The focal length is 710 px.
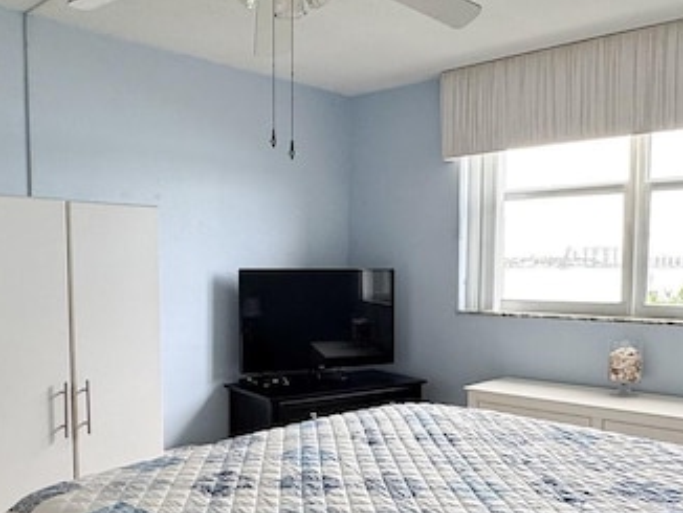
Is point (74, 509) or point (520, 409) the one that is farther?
point (520, 409)

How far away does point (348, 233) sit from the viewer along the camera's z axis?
184 inches

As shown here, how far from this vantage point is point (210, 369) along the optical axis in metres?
3.84

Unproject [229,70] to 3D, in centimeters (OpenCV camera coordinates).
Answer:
(-62, -101, 396)

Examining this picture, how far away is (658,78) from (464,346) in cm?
171

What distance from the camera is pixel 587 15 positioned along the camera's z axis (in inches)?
126

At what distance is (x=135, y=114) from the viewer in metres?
3.52

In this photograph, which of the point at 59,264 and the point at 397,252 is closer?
the point at 59,264

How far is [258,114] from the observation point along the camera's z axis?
4.11 metres

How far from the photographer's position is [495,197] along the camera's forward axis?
13.4ft

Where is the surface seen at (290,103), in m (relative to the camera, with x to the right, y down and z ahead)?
(-0.31, -0.90, 4.29)

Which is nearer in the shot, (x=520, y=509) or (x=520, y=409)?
(x=520, y=509)

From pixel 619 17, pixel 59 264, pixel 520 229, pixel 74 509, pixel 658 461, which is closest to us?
pixel 74 509

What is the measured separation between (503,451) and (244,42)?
240 centimetres

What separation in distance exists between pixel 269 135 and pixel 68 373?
2.01m

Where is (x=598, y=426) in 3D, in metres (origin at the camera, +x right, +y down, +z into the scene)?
(1.16, 0.77, 3.15)

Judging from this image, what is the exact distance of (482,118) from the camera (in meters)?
3.97

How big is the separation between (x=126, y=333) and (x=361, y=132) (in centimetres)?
231

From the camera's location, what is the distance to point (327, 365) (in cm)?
408

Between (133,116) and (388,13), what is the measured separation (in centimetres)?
133

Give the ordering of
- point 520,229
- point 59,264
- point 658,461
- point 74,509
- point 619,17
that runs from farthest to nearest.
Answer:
1. point 520,229
2. point 619,17
3. point 59,264
4. point 658,461
5. point 74,509

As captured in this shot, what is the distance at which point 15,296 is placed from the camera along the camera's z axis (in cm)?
251

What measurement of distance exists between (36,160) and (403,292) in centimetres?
227
